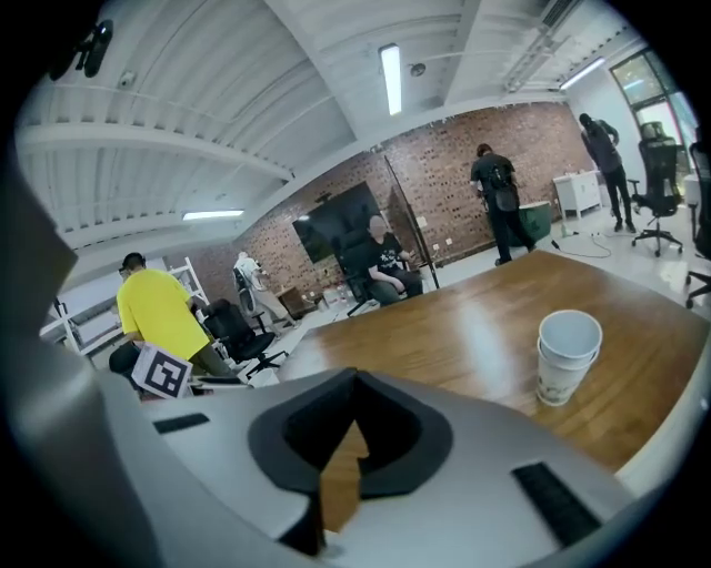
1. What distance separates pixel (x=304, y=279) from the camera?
141.3 in.
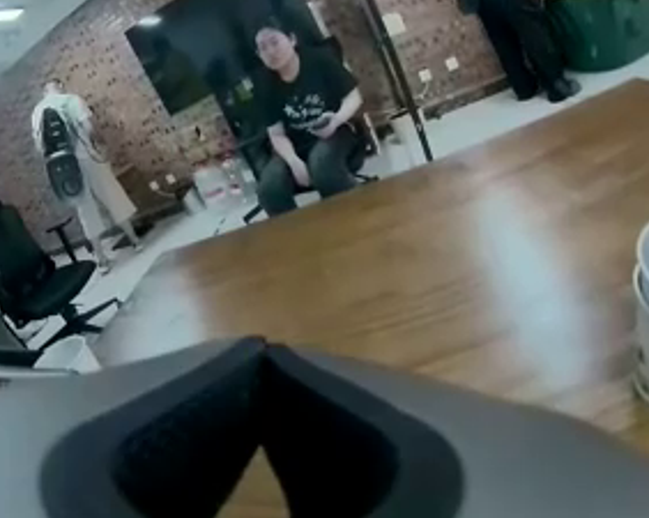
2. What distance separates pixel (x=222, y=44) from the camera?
74.1 in.
